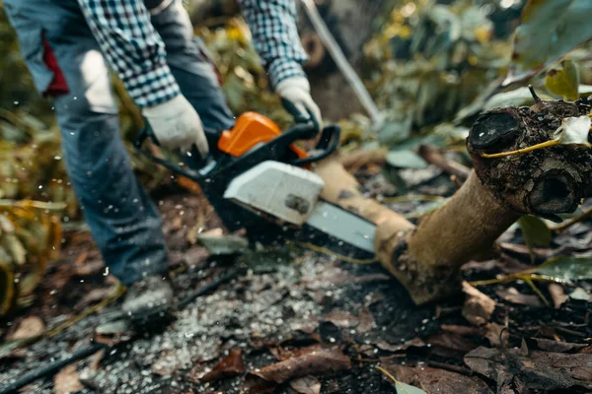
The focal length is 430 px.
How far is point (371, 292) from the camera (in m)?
0.845
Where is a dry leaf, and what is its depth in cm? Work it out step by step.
Location: (305, 364)
Endpoints: (250, 372), (348, 358)
Size in pixels = √((348 − 250)² + (372 − 358)²) = 99 px
Real size ≈ 15.9 cm
Depth = focal length × real size / size in pixels = 430 × 15.9 / 99 = 69.1 cm
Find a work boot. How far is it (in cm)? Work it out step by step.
Location: (149, 300)
Endpoints: (129, 318), (169, 282)
Size in pixels = √((169 − 129)² + (318 − 282)²) = 54 px
Real size ≈ 10.8 cm
Depth = focal length × real size / size in pixels = 430 × 10.8 / 54 = 86.0 cm
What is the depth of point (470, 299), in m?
0.734
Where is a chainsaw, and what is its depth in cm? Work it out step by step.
Location: (270, 185)
Endpoints: (146, 122), (373, 238)
Size in pixels = √((373 − 146)² + (238 − 122)²) = 255 px
Real size ≈ 50.9 cm
Depth = focal length × real size / size in pixels = 430 × 50.9 / 255 = 85.8 cm
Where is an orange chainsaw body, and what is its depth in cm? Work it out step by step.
Location: (252, 135)
Endpoints: (220, 136), (304, 151)
Size in pixels = √((304 − 220)² + (151 − 136)²) = 85 px
Real size ≈ 16.7 cm
Depth = focal length × real size / size in pixels = 430 × 16.7 / 85 = 84.5 cm
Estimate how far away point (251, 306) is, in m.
0.864
